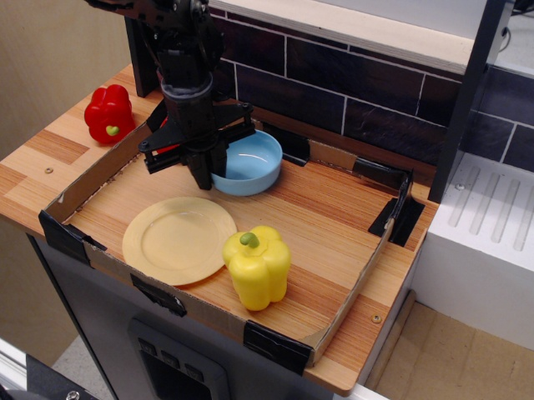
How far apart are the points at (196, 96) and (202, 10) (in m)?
0.06
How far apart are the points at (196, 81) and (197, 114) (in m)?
0.04
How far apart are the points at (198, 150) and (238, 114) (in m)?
0.05
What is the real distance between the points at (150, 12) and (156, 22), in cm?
1.9
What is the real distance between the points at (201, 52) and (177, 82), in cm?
3.5
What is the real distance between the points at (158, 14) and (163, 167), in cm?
14.9
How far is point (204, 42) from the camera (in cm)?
35.7
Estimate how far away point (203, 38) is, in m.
0.35
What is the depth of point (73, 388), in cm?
24.7
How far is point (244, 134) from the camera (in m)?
0.46
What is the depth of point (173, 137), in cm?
42.1
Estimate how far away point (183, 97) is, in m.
0.38
